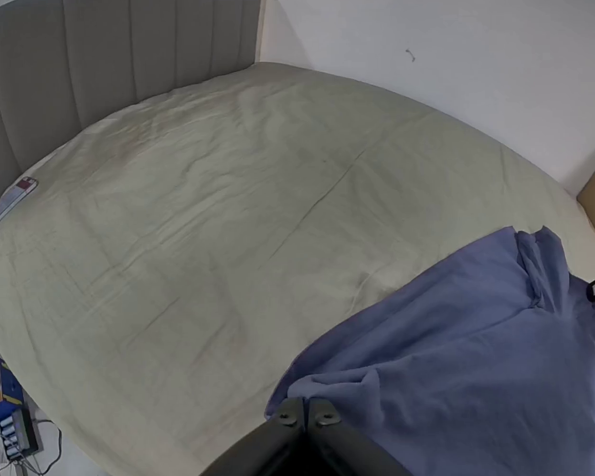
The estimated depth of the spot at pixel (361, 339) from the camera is 201 mm.
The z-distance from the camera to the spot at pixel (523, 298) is 259 mm.
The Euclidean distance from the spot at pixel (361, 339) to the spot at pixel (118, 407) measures 197 mm.
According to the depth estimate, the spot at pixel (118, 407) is 141 mm from the camera.
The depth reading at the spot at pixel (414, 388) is 173 mm.
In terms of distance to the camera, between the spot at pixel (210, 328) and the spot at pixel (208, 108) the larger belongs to the spot at pixel (208, 108).
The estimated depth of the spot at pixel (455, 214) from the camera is 372 mm.
